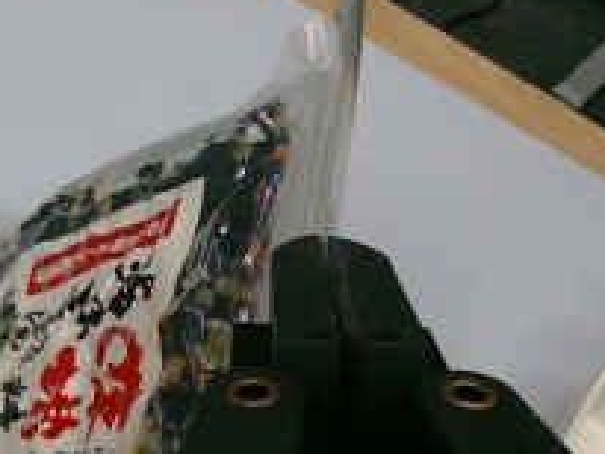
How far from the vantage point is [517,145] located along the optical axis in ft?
1.32

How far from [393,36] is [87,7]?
0.699 feet

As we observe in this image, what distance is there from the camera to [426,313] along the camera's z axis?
0.33 meters

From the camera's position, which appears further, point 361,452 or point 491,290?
point 491,290

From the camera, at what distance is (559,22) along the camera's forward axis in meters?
1.54

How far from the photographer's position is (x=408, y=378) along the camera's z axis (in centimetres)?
7.9

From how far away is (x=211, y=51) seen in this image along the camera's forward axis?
0.41 meters

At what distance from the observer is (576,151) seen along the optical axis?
0.43 metres

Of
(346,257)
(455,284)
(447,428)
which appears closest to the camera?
(447,428)

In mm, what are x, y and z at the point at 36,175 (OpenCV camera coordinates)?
(-145, -28, 345)

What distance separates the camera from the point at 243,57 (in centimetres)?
41.5

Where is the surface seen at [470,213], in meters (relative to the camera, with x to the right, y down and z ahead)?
(0.095, -0.007, 0.370)

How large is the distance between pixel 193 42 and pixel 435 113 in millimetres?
160

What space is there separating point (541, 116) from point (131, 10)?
0.28 meters

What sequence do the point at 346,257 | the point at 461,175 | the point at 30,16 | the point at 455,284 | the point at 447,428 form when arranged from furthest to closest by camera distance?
the point at 30,16 > the point at 461,175 > the point at 455,284 > the point at 346,257 > the point at 447,428

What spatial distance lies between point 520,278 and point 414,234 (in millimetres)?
61

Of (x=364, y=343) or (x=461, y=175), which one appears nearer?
(x=364, y=343)

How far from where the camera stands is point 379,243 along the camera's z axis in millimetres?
350

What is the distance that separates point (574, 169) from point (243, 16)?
233mm

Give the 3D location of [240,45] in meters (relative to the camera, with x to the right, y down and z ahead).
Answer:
(-0.041, -0.117, 0.421)

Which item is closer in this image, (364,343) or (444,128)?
(364,343)

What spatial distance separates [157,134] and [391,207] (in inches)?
5.51

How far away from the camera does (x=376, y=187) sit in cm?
37.1
